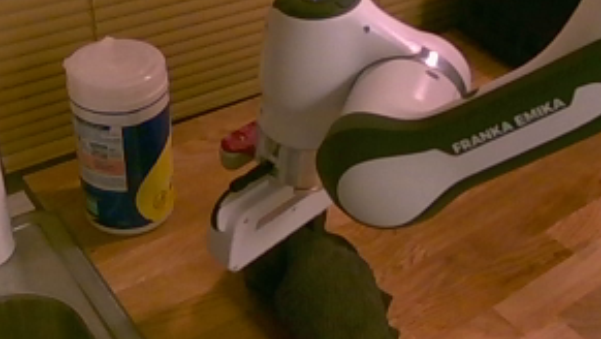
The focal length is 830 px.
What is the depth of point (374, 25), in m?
0.65
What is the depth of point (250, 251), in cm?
75.2
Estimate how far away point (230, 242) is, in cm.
72.7
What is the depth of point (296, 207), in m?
0.77
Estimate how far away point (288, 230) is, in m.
0.78
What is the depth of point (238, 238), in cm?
72.5
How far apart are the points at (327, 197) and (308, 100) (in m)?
0.17
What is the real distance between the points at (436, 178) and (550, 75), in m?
0.11
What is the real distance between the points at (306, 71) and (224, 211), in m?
0.15
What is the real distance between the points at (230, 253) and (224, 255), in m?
0.01
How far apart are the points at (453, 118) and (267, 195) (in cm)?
22.6
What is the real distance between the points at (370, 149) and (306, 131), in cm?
12.2
